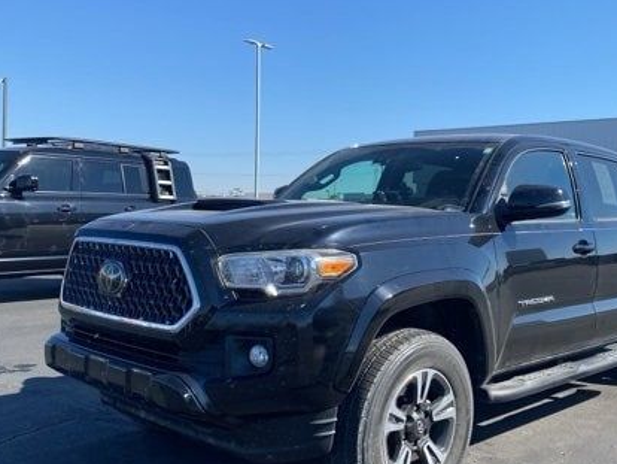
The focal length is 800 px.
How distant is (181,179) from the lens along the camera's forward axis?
13.0 meters

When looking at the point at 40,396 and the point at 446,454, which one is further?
the point at 40,396

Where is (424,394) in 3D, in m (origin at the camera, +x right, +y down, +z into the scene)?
(0.57, 0.81, 3.93)

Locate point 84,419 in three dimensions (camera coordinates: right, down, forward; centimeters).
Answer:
(-150, 126, 549)

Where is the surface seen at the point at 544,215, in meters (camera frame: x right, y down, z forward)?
(1.33, -0.09, 4.42)

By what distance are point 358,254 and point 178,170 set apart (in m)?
9.67

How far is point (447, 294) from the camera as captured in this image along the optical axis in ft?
13.1

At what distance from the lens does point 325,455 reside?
3633mm

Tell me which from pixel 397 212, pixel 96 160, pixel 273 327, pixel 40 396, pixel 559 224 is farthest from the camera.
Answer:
pixel 96 160

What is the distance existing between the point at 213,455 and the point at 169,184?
705cm

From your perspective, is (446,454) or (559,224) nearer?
(446,454)

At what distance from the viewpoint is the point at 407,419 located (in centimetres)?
388

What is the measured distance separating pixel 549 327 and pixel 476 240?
927mm

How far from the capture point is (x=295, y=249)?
11.7 feet

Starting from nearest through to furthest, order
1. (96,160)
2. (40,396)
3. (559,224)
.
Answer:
(559,224)
(40,396)
(96,160)

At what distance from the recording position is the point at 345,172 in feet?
17.9

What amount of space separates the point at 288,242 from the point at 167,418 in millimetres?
988

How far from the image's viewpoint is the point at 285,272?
3.55 m

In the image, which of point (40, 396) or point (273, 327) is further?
point (40, 396)

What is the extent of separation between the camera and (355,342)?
11.7 ft

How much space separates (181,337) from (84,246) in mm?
1110

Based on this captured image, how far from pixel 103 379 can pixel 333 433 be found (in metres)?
1.19

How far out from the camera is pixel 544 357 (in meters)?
4.82
